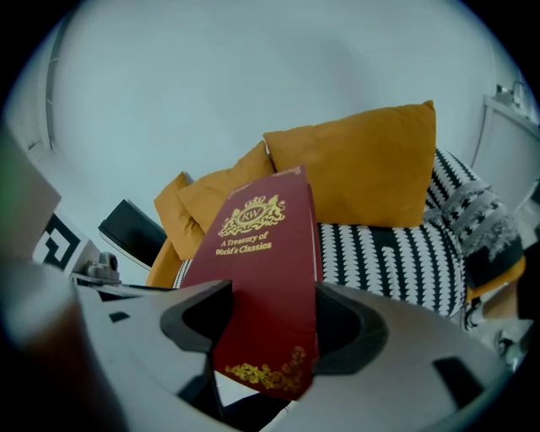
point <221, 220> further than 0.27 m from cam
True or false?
false

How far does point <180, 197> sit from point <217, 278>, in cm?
60.6 cm

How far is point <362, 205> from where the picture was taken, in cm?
34.0 cm

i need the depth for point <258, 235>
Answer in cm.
12.1 cm

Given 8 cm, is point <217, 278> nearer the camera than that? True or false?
false

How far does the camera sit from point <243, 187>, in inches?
7.5 in

